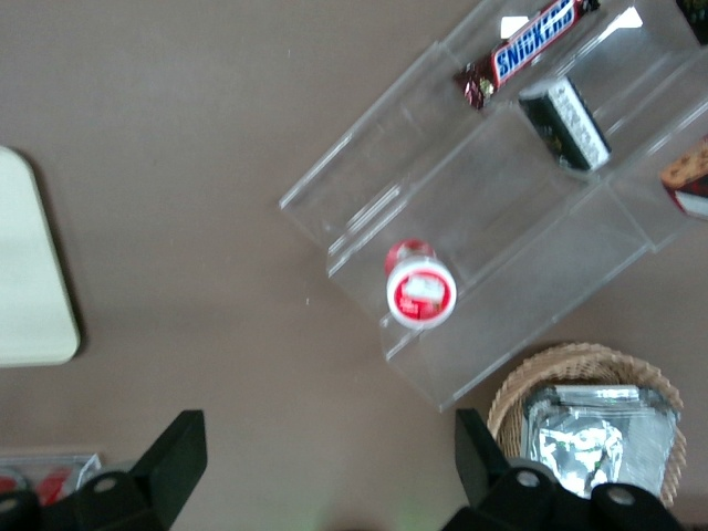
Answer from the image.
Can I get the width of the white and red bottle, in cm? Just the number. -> 5.2
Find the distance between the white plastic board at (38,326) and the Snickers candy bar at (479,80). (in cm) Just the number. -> 59.4
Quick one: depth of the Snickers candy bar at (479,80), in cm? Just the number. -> 40.7
